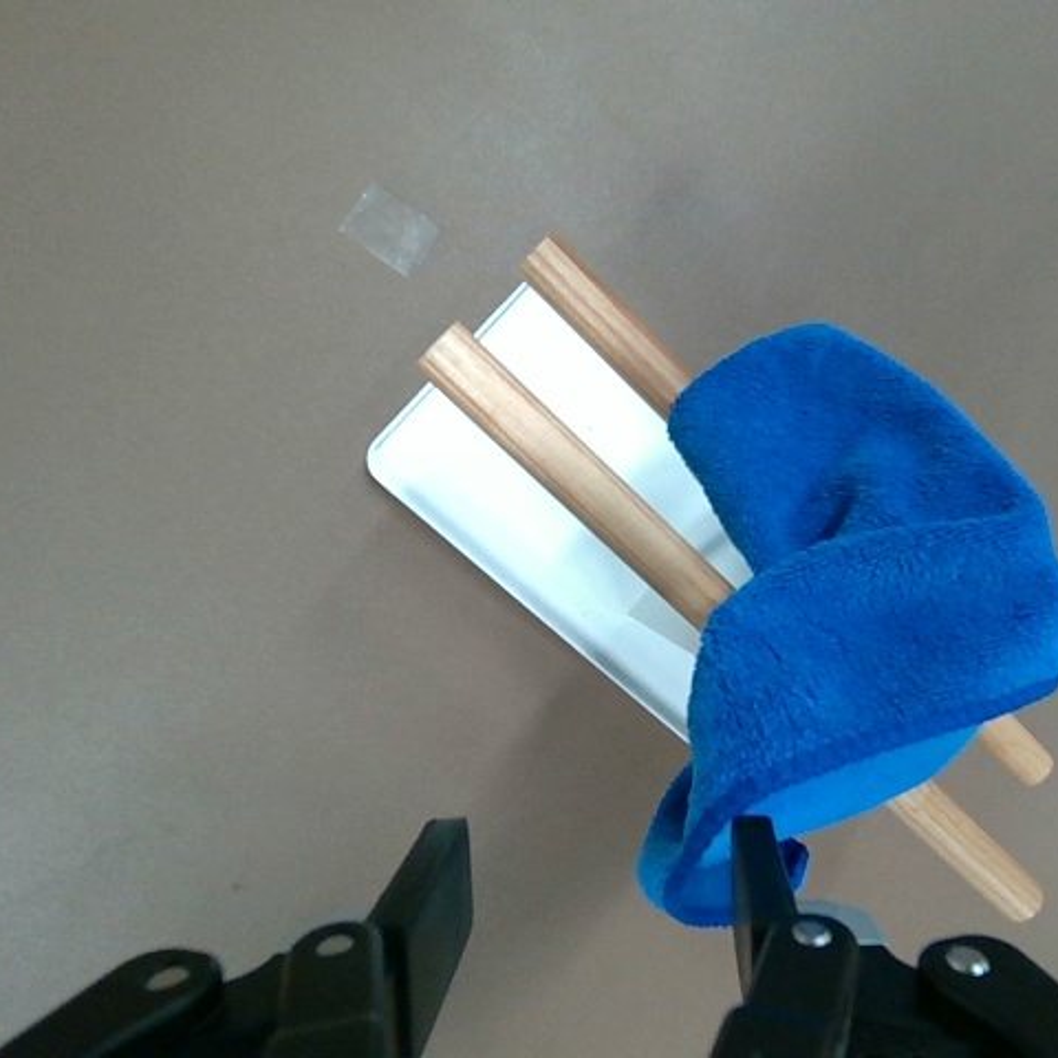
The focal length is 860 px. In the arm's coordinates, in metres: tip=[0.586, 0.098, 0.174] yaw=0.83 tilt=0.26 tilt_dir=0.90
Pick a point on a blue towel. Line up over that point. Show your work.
Blue towel: pixel (900, 618)
Where the gripper would land: (512, 667)
Error right in the picture ≈ 0.066 m
Error up in the picture ≈ 0.044 m
Picture right, in the arm's axes = (cos(yaw), sin(yaw)) = (cos(0.83), sin(0.83)) = (0.675, 0.738)
Picture up, in the arm's axes = (-sin(yaw), cos(yaw)) = (-0.738, 0.675)
Move = error right * picture right + error up * picture up = 0.066 * (0.675, 0.738) + 0.044 * (-0.738, 0.675) = (0.012, 0.078) m
Target = tip + move = (0.586, 0.098) + (0.012, 0.078) = (0.598, 0.176) m
Length of the move = sqrt(0.012^2 + 0.078^2) = 0.079 m
Already lined up (within 0.02 m)? 0.079 >= 0.02, so no
